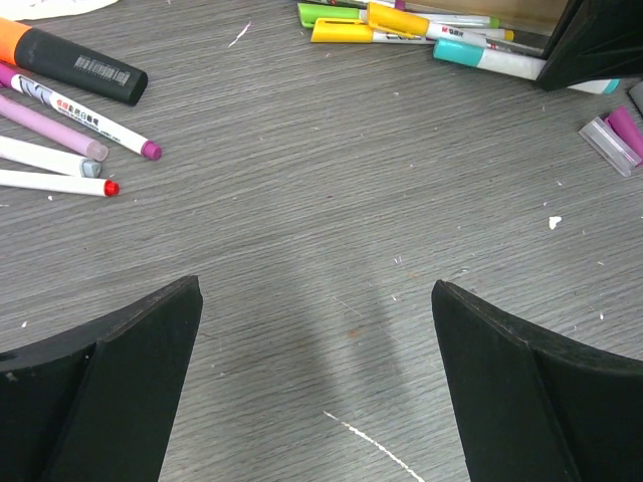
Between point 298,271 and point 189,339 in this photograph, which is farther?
point 298,271

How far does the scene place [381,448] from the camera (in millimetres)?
208

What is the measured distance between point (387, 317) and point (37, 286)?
196 millimetres

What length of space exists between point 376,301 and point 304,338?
0.046 meters

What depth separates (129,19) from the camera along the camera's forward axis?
26.3cm

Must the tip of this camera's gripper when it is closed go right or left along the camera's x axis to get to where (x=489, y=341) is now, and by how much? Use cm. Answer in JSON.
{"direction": "right", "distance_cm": 4.5}

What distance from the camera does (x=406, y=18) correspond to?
0.255 meters

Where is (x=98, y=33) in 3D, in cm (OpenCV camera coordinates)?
(-14.8, -13.9, 25.9)

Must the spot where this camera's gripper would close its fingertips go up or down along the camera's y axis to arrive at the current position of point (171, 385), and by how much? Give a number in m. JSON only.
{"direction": "down", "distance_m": 0.027}

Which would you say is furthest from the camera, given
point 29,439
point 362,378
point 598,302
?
point 598,302

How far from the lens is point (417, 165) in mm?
251

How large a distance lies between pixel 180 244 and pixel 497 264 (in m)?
0.190

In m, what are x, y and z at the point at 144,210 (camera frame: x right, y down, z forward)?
(-0.105, -0.019, 0.231)

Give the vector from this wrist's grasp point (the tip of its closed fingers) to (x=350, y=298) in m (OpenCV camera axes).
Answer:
(0.018, 0.015, 0.077)

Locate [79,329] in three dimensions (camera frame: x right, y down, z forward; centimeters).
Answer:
(-5.8, 2.1, 9.3)

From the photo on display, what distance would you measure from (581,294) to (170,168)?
0.860 ft

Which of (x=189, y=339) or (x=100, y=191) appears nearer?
(x=189, y=339)

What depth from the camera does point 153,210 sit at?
231mm

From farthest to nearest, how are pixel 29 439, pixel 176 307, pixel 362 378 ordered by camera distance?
1. pixel 362 378
2. pixel 176 307
3. pixel 29 439

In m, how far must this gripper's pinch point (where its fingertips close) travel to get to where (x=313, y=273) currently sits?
0.079

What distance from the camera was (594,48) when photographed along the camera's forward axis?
215mm

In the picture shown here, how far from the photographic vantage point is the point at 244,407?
0.208 metres

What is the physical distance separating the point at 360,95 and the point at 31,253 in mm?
220

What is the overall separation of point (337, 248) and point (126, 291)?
4.80 inches

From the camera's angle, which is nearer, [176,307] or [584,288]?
[176,307]

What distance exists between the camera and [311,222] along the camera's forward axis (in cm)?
23.7

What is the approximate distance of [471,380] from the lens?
11.1 cm
